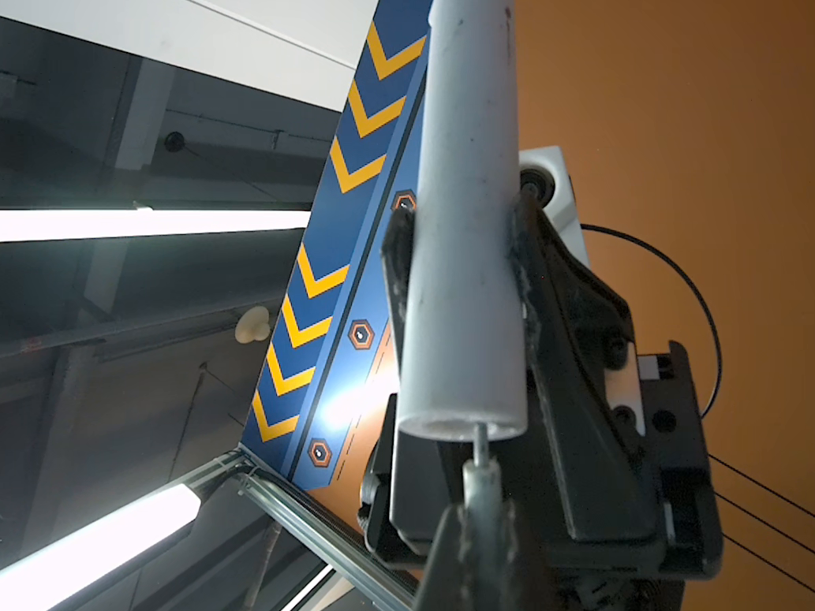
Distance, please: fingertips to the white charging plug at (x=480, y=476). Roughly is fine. ~1cm
